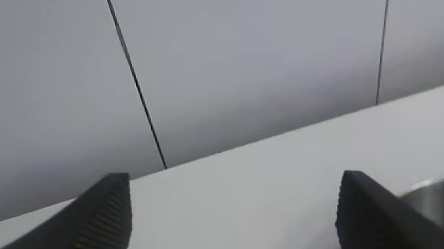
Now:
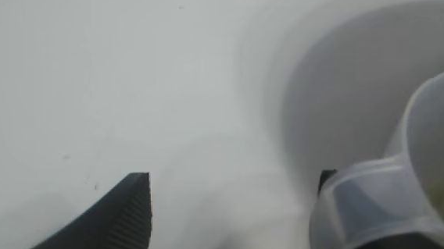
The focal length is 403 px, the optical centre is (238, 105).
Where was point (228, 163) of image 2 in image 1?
out of view
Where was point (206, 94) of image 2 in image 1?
out of view
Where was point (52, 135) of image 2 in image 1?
out of view
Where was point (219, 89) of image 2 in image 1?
out of view
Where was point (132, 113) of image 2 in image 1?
out of view
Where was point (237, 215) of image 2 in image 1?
out of view
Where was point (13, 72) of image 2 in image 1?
out of view
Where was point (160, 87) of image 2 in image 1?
out of view
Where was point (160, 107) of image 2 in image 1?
out of view
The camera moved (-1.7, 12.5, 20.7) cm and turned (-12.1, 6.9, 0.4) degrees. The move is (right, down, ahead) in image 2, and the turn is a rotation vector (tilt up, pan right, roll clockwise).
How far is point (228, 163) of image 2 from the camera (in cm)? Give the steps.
Same point in image 1: out of view, so can't triangulate
Estimated depth ≈ 19.3 cm
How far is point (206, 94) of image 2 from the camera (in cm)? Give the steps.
Same point in image 1: out of view, so can't triangulate
Estimated depth ≈ 22.3 cm
